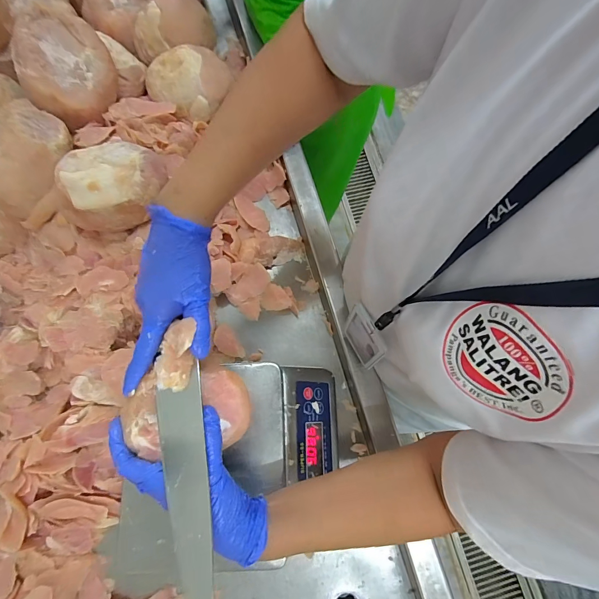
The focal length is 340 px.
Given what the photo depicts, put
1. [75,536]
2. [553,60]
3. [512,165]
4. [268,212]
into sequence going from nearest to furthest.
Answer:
1. [553,60]
2. [512,165]
3. [75,536]
4. [268,212]

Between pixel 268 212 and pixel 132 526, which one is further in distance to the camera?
pixel 268 212

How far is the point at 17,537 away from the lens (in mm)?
405

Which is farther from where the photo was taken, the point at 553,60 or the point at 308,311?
the point at 308,311

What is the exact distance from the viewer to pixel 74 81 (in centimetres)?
53.5

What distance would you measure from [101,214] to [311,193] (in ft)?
1.021

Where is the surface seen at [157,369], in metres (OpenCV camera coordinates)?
(-0.129, 0.064, 0.300)

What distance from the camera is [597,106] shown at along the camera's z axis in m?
0.155

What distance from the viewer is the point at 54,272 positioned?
20.69 inches

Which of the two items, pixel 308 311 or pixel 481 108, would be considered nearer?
pixel 481 108

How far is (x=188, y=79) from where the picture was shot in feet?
1.887

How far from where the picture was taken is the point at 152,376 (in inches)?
12.14

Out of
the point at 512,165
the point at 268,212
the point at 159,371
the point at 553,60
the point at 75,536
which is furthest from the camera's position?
the point at 268,212

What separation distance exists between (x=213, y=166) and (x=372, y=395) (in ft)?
1.159

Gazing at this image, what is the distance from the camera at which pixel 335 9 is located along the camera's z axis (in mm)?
275

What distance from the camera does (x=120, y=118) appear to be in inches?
22.10

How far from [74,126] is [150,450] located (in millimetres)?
537

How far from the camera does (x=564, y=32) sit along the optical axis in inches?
6.35

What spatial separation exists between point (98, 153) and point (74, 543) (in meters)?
0.529

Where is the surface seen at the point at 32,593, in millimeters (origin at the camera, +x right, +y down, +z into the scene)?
(-329, 362, 382)

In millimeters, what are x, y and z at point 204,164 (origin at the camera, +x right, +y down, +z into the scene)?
(-83, -117, 302)

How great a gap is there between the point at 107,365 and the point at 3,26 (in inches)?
24.67

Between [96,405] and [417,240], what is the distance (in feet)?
1.540
